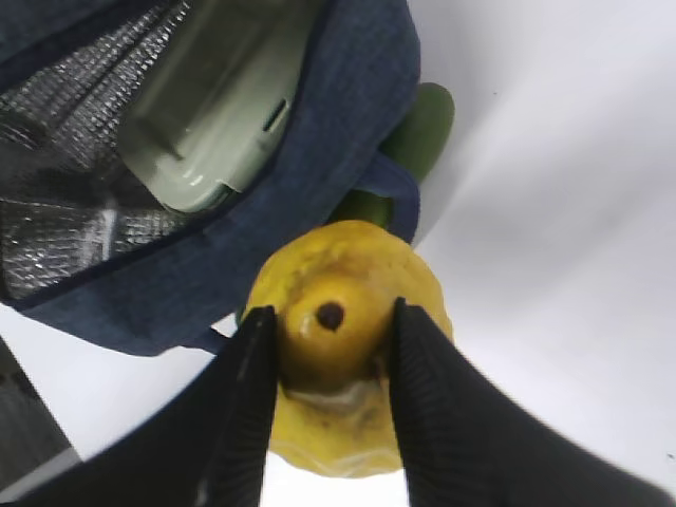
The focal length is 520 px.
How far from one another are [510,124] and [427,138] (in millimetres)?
60

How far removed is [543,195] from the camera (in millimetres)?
288

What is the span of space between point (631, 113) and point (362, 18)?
180 mm

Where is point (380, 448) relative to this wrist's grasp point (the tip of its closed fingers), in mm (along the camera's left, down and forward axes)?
(-11, 26, 5)

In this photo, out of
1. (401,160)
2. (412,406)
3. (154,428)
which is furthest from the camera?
(401,160)

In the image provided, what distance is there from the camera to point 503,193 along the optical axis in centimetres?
29.4

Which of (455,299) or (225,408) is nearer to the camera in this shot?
(225,408)

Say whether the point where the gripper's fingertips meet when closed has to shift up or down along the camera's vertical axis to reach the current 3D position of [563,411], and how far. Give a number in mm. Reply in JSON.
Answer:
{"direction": "down", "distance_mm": 66}

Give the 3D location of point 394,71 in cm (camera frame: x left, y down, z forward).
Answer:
(-2.0, -6.1, 19.6)

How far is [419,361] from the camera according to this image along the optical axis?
93mm

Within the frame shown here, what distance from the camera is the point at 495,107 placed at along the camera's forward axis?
30.2 cm

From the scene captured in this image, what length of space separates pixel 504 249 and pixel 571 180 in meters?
0.052

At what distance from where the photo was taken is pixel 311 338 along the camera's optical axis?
113mm

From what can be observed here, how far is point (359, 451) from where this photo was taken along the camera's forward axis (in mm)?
126

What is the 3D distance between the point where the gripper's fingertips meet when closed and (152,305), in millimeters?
109

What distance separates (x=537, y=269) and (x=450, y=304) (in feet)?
0.166

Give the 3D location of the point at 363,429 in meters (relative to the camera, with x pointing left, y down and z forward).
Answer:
(-0.006, 0.047, 0.124)

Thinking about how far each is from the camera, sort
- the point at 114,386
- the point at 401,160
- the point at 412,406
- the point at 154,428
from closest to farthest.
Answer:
the point at 154,428 → the point at 412,406 → the point at 401,160 → the point at 114,386

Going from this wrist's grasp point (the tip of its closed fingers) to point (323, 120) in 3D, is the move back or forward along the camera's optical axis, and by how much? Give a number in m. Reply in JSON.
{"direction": "forward", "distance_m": 0.072}

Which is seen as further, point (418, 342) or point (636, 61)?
point (636, 61)

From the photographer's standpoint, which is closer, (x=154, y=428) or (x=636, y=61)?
(x=154, y=428)

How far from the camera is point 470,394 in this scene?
0.081 metres

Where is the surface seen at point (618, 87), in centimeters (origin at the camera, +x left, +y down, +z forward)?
(-15.1, -8.0, 28.4)

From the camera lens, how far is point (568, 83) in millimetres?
292

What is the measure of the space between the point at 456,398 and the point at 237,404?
1.32 inches

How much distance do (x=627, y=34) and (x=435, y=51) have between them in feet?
0.343

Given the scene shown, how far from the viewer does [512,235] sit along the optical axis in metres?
0.290
